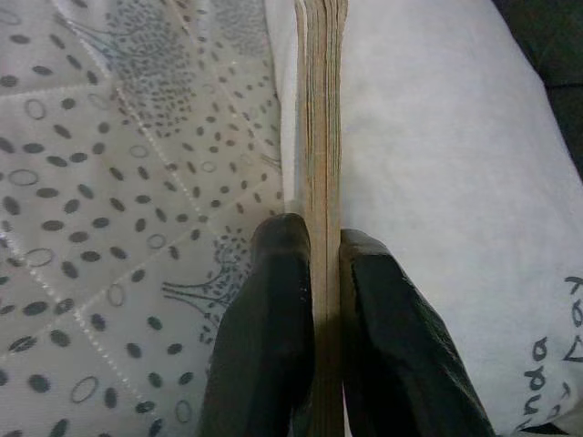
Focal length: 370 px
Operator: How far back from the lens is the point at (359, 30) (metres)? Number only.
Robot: 0.286
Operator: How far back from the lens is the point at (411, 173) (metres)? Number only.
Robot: 0.231
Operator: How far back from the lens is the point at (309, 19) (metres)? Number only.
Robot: 0.098
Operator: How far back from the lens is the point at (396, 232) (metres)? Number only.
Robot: 0.219
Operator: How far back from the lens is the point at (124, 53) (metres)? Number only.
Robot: 0.231
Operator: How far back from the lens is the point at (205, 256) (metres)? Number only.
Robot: 0.222
